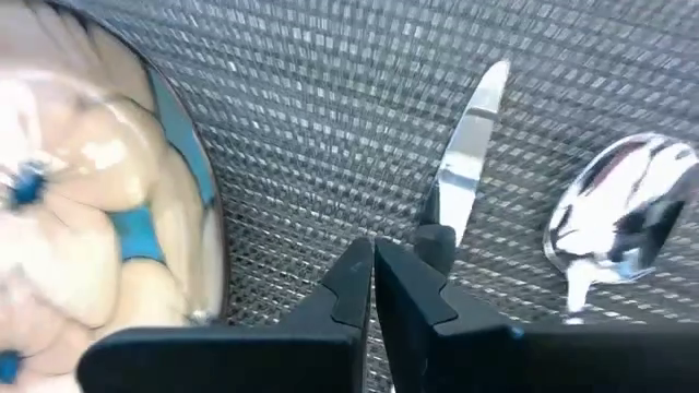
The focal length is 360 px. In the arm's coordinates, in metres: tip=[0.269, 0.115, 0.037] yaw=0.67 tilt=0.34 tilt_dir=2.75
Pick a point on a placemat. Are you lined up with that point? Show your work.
Placemat: pixel (326, 83)
Where the gripper would land: (389, 233)
Error right in the image ≈ -0.028 m
Error up in the image ≈ 0.064 m
Image right, in the arm's axes = (cos(yaw), sin(yaw)) = (cos(0.67), sin(0.67)) = (0.784, 0.621)
Image up, in the arm's axes = (-sin(yaw), cos(yaw)) = (-0.621, 0.784)
Move = error right × image right + error up × image up = -0.028 × (0.784, 0.621) + 0.064 × (-0.621, 0.784) = (-0.062, 0.033) m
Target = tip + move = (0.269, 0.115) + (-0.062, 0.033) = (0.207, 0.148) m
Length of the move = √((-0.062)² + 0.033²) = 0.070 m
Lined up (within 0.02 m)? 0.070 ≥ 0.02, so no
